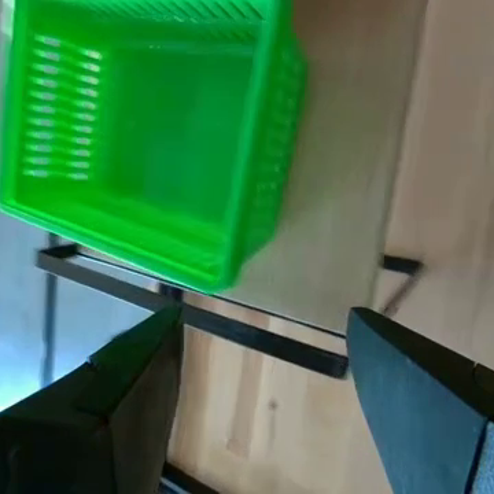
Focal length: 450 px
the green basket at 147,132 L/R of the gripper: left
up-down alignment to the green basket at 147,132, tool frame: up: 3 centimetres
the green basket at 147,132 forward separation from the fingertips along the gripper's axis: 16 centimetres
